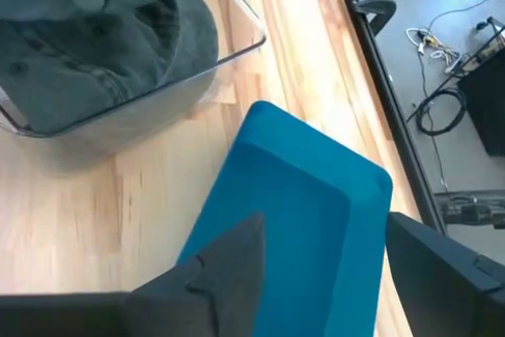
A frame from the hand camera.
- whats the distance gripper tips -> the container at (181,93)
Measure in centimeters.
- I'd put it at 26 cm.
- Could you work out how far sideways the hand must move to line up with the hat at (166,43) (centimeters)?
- Something like 12 cm to the left.
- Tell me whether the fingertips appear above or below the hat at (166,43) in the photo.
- In the photo, the fingertips are below the hat at (166,43).
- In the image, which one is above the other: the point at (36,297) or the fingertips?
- The fingertips appear above the point at (36,297) in the image.
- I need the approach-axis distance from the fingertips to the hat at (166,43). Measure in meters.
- Looks like 0.21 m.
